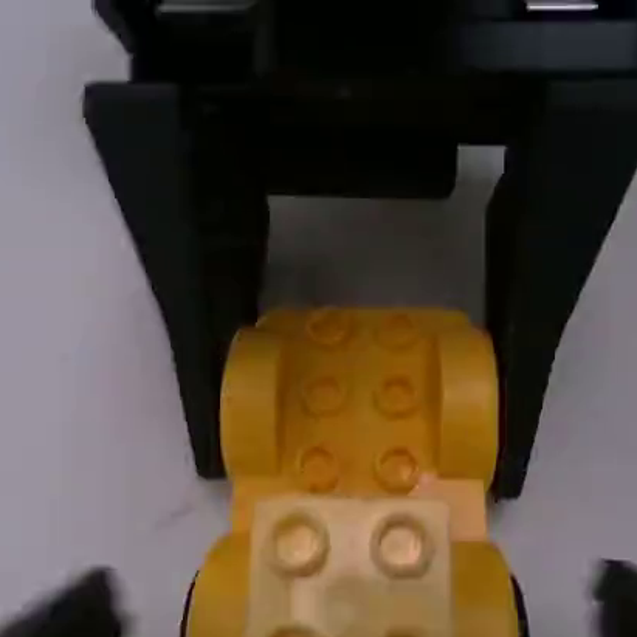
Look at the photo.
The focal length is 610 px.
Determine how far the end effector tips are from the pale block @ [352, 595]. ~0.4 cm.
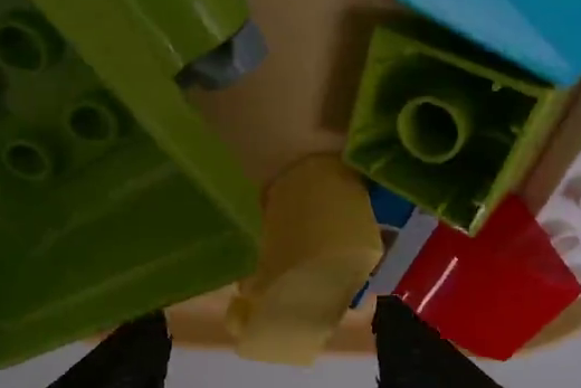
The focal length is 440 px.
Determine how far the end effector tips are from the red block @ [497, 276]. ~5.4 cm.
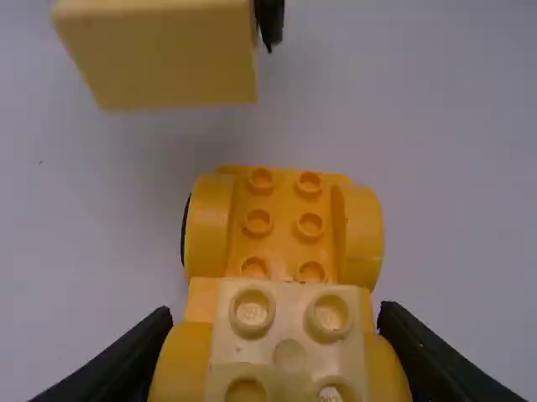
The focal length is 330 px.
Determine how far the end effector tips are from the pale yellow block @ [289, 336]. ~2.7 cm.
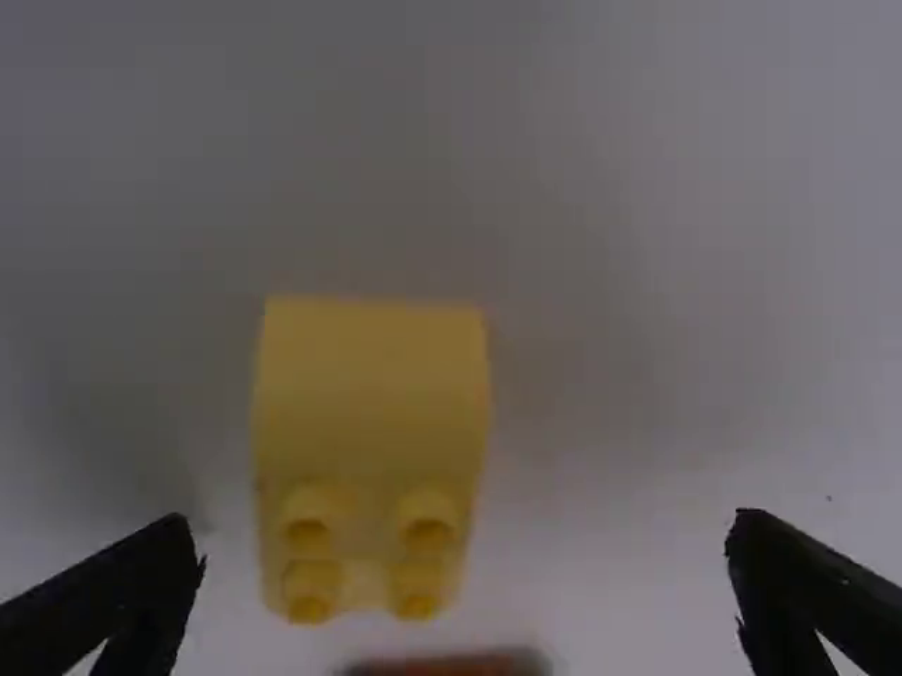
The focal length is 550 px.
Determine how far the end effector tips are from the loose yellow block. ~3.6 cm.
